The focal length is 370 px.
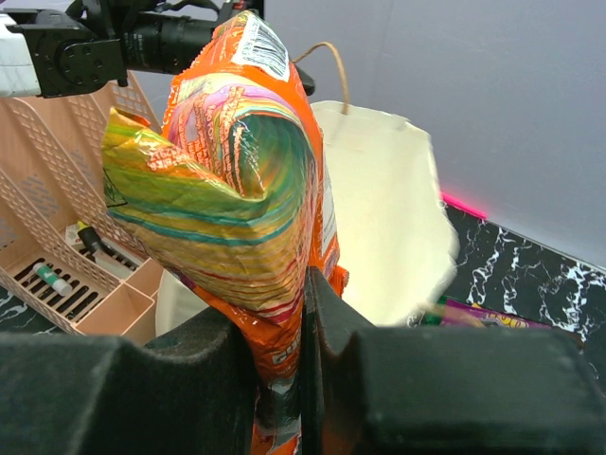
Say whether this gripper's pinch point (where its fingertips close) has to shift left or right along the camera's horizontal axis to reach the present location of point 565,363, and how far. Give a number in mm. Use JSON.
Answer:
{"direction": "right", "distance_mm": 32}

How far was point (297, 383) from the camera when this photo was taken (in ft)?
0.361

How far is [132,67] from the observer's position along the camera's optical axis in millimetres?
373

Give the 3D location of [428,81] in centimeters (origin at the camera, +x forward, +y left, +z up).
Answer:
(67.1, -22.6, 27.1)

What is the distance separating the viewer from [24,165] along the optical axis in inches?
22.69

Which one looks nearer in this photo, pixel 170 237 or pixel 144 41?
pixel 170 237

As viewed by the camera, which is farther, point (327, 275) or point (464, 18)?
point (464, 18)

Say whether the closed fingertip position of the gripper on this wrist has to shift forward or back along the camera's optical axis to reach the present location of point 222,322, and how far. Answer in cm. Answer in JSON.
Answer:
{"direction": "back", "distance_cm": 6.3}

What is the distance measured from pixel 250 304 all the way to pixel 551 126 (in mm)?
672

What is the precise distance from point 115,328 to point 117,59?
365mm

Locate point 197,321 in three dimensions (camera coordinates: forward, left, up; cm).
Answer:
(8.7, 2.5, -2.1)

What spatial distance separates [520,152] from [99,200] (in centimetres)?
70.7

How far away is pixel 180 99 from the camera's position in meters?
0.106

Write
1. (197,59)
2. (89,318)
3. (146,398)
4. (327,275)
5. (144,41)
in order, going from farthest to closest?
1. (89,318)
2. (144,41)
3. (327,275)
4. (197,59)
5. (146,398)

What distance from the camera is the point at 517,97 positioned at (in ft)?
1.951

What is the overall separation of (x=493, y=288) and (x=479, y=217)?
170 mm

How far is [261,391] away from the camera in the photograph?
0.109 metres

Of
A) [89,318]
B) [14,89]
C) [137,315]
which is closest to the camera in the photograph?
[14,89]

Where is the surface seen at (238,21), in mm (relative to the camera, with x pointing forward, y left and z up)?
(132, 23, 75)

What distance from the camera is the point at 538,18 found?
0.525 metres

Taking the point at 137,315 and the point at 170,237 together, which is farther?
the point at 137,315

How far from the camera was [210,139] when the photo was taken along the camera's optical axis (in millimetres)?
87

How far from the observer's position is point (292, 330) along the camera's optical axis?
95 mm

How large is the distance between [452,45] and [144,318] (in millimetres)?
634

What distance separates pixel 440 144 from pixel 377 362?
29.83 inches

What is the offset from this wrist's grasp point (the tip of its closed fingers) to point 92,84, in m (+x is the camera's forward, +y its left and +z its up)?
(0.195, 0.190, 0.153)

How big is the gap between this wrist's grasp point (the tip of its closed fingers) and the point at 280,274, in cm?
6.5
